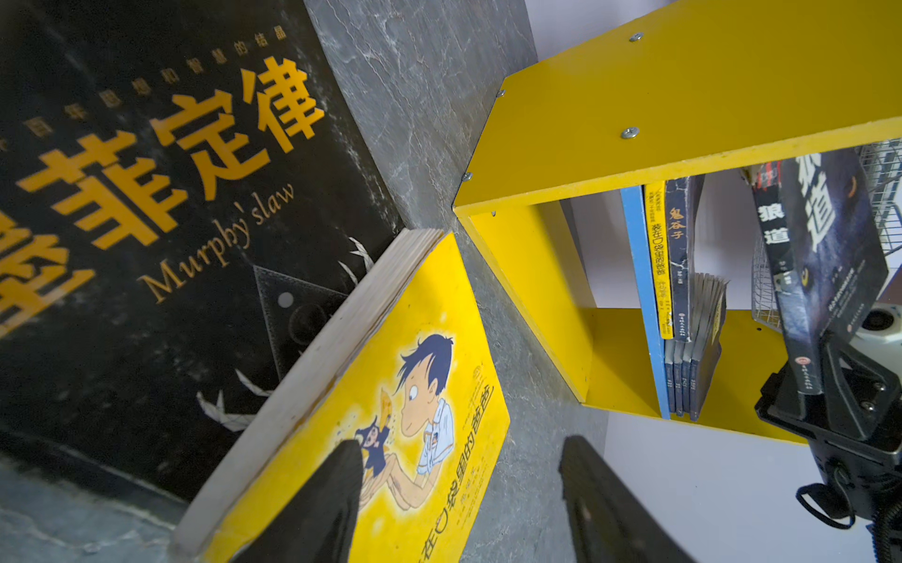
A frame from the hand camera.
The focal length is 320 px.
[request] Which side of the black book located at (x=684, y=188) would you tap to send it away from the middle of the picture, left or right?
[reply] left
[request] If the two vertical halves of the frame changed places, would the black book located at (x=684, y=188) be found to the right of the centre line?
[reply] no
[request] Reading the photo row by row from the top, which of the yellow cartoon book located at (x=392, y=382) or the black book located at (x=684, y=188) would you reach first?
[reply] the black book
